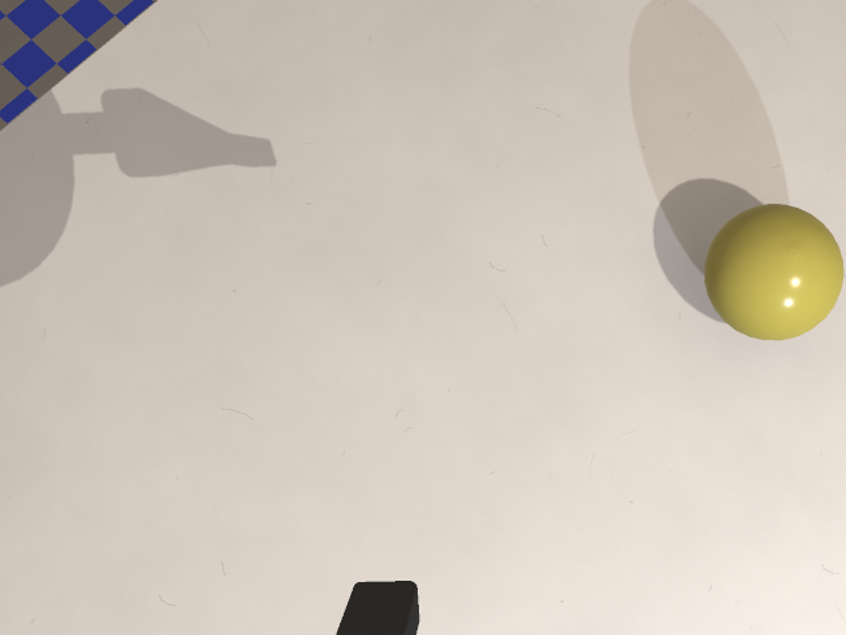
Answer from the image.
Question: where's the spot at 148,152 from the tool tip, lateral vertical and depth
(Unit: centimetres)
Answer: Left: 20.1 cm, up: 3.1 cm, forward: 30.7 cm

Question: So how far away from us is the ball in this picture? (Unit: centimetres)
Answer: 38.0 cm

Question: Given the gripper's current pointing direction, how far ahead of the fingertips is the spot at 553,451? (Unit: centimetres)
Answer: 25.4 cm

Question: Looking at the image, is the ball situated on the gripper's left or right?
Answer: Right

